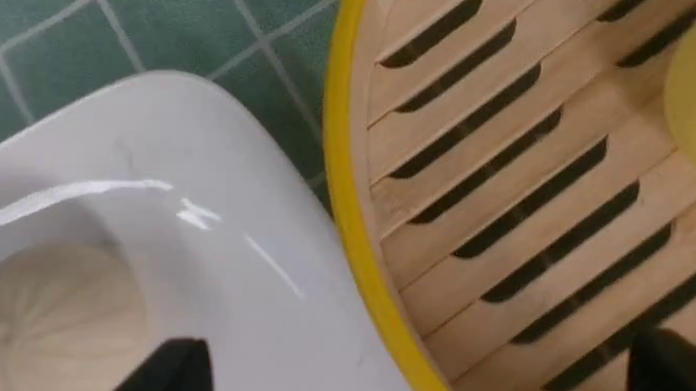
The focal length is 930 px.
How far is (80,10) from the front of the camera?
32.5 cm

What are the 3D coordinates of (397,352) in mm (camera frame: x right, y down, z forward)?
(12, 37, 223)

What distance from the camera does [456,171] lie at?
265mm

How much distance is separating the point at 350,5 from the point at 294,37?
7.1 centimetres

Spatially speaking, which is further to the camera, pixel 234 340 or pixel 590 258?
pixel 234 340

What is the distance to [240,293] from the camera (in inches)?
11.35

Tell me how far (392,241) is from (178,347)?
6.02 inches

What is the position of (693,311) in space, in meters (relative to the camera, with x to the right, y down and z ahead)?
(0.092, 0.031, 0.248)

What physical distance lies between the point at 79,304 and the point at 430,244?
3.88 inches

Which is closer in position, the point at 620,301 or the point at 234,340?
the point at 620,301

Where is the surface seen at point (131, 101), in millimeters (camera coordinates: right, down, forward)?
(-66, -29, 288)

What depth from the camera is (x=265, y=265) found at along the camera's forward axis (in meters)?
0.29

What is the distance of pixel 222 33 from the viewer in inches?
12.33

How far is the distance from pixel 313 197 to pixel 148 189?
57 millimetres

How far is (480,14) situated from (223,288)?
0.373 feet

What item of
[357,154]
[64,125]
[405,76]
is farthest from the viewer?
[64,125]

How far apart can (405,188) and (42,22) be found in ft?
0.49

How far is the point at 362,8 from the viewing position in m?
0.24

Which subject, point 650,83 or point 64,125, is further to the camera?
point 64,125

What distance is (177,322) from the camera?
29.1cm

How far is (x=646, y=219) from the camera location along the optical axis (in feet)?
0.83

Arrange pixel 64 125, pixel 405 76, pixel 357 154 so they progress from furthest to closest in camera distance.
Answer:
1. pixel 64 125
2. pixel 405 76
3. pixel 357 154

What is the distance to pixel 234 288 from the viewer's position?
0.29 metres
